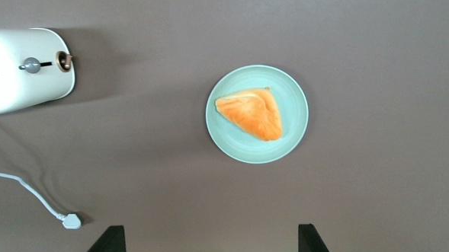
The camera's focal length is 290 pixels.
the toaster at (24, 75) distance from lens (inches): 17.5
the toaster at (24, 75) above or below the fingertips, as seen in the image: above
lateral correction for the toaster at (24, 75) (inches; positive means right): -12.2
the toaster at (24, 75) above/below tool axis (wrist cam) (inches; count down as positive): -3.4
